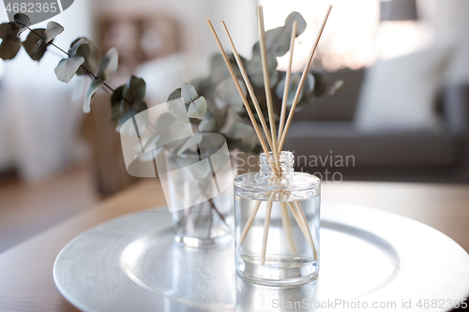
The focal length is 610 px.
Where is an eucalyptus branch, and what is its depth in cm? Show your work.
Position in the image: (81, 66)
Opposite edges: (19, 22), (131, 104)
Size in pixels = sqrt((131 - 19)^2 + (104 - 22)^2) = 139 px
True size: about 12.5 cm
Distance from the camera = focal length * true size / size in pixels = 610 * 12.5 / 139 = 54.9 cm
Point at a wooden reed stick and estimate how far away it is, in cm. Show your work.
Position in the image: (266, 83)
Opposite edges: (257, 7), (278, 171)
Size in pixels = sqrt((278 - 257)^2 + (171 - 7)^2) = 165 px
True size: about 13.2 cm
Distance from the camera = focal length * true size / size in pixels = 610 * 13.2 / 165 = 48.8 cm
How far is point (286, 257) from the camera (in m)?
0.50
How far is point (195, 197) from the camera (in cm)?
60.1
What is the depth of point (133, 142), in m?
0.58
